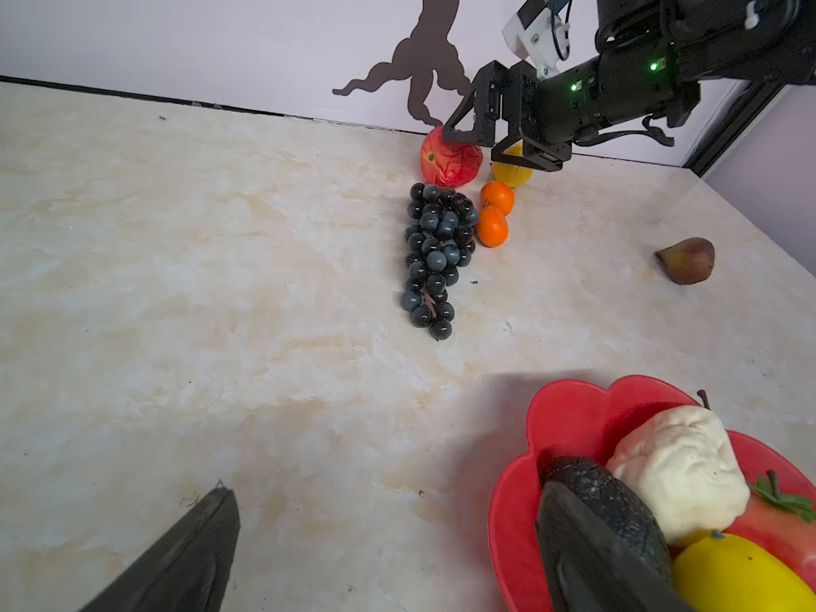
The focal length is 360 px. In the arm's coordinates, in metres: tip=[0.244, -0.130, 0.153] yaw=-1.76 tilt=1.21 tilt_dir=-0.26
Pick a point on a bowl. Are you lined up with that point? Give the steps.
Bowl: pixel (582, 418)
Spot straight below the gripper: (334, 583)
Gap right in the picture ≈ 0.169 m
Gap up in the picture ≈ 0.091 m
Picture right, in the arm's axes = (cos(yaw), sin(yaw)) = (cos(-1.76), sin(-1.76)) = (-0.188, -0.982)
Picture up, in the arm's axes = (-sin(yaw), cos(yaw)) = (0.982, -0.188)
Move = gap right * picture right + gap up * picture up = 0.169 * (-0.188, -0.982) + 0.091 * (0.982, -0.188) = (0.058, -0.183) m
New position = tip + move = (0.244, -0.130) + (0.058, -0.183) = (0.302, -0.313) m
Distance to move = sqrt(0.058^2 + (-0.183)^2) = 0.192 m
Lined up (within 0.02 m)? 0.192 >= 0.02, so no
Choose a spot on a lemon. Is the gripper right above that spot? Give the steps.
Lemon: pixel (731, 579)
Spot straight below the gripper: (334, 583)
Gap right in the picture ≈ 0.200 m
Gap up in the picture ≈ -0.001 m
Picture right, in the arm's axes = (cos(yaw), sin(yaw)) = (cos(-1.76), sin(-1.76)) = (-0.188, -0.982)
Picture up, in the arm's axes = (-sin(yaw), cos(yaw)) = (0.982, -0.188)
Move = gap right * picture right + gap up * picture up = 0.200 * (-0.188, -0.982) + (-0.001) * (0.982, -0.188) = (-0.039, -0.196) m
New position = tip + move = (0.244, -0.130) + (-0.039, -0.196) = (0.205, -0.326) m
Distance to move = sqrt((-0.039)^2 + (-0.196)^2) = 0.200 m
Lined up (within 0.02 m)? 0.200 >= 0.02, so no
